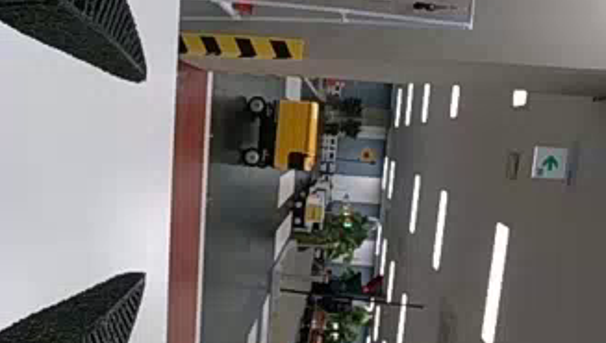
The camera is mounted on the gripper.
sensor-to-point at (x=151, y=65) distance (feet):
1.7
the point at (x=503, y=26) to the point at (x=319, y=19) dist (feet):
2.9
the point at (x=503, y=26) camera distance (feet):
6.4
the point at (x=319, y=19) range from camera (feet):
6.4
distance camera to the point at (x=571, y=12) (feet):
6.3
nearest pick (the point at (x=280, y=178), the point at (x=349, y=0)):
point at (x=349, y=0)
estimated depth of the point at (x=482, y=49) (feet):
6.5
